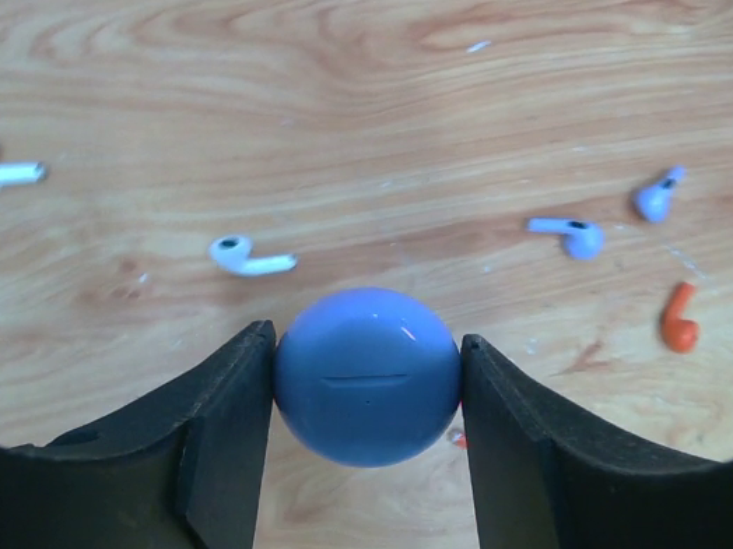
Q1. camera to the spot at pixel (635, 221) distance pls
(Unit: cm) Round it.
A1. 25 centimeters

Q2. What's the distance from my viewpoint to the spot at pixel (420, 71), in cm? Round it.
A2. 24 centimeters

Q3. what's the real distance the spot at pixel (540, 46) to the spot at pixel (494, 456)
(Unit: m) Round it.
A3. 0.21 meters

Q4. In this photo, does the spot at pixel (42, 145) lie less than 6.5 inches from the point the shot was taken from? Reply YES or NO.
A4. NO

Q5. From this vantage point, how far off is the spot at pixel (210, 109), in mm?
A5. 224 millimeters

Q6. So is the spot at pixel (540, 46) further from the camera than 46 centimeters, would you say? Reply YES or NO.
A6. NO

